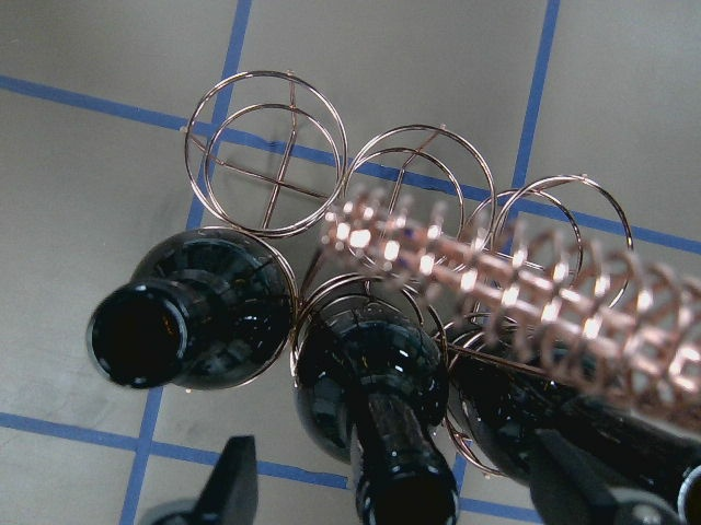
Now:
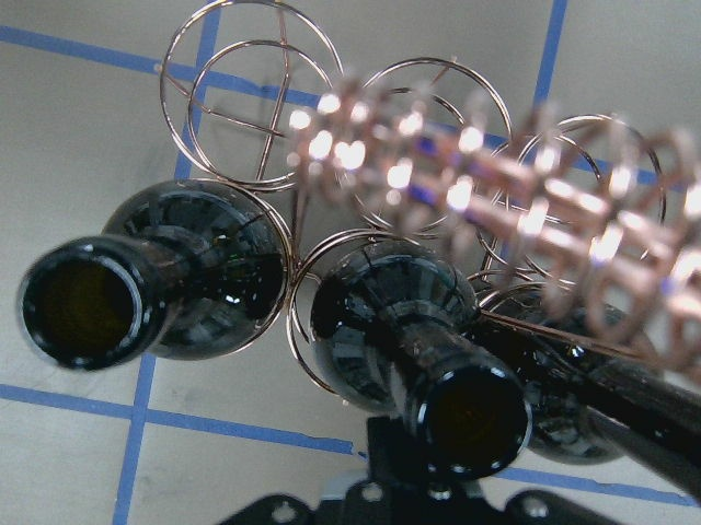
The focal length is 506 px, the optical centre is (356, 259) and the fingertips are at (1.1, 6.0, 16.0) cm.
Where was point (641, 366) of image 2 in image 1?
[606, 401]
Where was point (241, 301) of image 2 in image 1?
[252, 337]
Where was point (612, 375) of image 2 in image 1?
[578, 408]
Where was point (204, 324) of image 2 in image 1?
[220, 356]
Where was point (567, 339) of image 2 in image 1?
[541, 374]
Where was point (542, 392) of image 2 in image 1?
[522, 424]
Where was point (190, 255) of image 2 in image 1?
[212, 295]
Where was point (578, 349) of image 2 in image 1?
[552, 384]
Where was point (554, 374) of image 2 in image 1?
[530, 408]
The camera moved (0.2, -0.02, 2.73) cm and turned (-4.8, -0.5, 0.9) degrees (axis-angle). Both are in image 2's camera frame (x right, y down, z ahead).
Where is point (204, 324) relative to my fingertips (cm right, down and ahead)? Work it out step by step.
In image 1: (220, 356)
Lens distortion: small
Without the rotation = (220, 356) rotated by (4.8, 0.5, -0.9) degrees = (228, 315)
Parallax in x = 228 - 204 = 24 px
Pixels from centre = 228 - 356 = -128 px
Depth = (focal length * move right - pixels from centre * move ahead) / parallax = (506 * 0.2 - (-128) * 2.73) / 24 = (101.2 - (-349.44)) / 24 = 450.64 / 24 = 18.8 cm
Right of the camera = (x - centre x) * depth / focal length = (204 - 356) * 18.8 / 506 = -5.6 cm
Down from the camera = (y - centre y) * depth / focal length = (324 - 259) * 18.8 / 506 = 2.4 cm
Offset = (right, down, depth) - fingertips = (-5.6, 2.4, 18.8) - (1.1, 6.0, 16.0) = (-6.7, -3.6, 2.8) cm
If I closed now, would that point be between the fingertips? no
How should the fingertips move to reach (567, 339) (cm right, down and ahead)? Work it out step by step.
In image 1: (541, 374)
Lens distortion: small
Without the rotation = (541, 374) rotated by (4.8, 0.5, -0.9) degrees = (545, 328)
Parallax in x = 545 - 567 = -22 px
Pixels from centre = 545 - 356 = 189 px
Depth = (focal length * move right - pixels from centre * move ahead) / parallax = (506 * 0.2 - 189 * 2.73) / (-22) = (101.2 - 515.97) / (-22) = -414.77 / (-22) = 18.9 cm
Right of the camera = (x - centre x) * depth / focal length = (567 - 356) * 18.9 / 506 = 7.9 cm
Down from the camera = (y - centre y) * depth / focal length = (339 - 259) * 18.9 / 506 = 3.0 cm
Offset = (right, down, depth) - fingertips = (7.9, 3.0, 18.9) - (1.1, 6.0, 16.0) = (6.8, -3.0, 2.9) cm
If I closed now, would that point be between the fingertips? no
